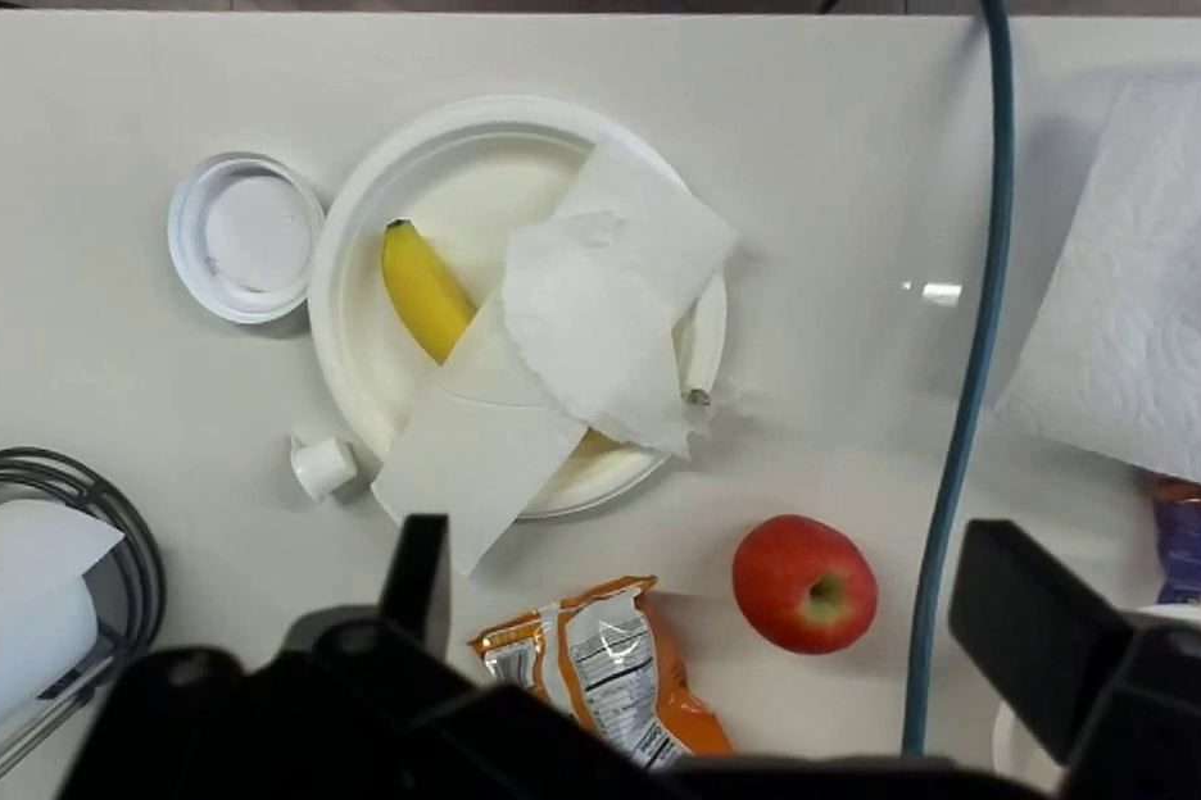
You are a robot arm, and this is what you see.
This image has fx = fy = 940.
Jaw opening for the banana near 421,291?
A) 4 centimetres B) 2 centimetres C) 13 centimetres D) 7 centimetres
A
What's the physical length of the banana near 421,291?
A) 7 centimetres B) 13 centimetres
A
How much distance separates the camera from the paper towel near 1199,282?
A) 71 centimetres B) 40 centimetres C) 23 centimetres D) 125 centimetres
B
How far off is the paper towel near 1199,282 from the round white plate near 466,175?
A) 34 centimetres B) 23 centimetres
A
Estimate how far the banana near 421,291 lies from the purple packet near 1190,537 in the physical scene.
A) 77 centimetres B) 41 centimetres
B
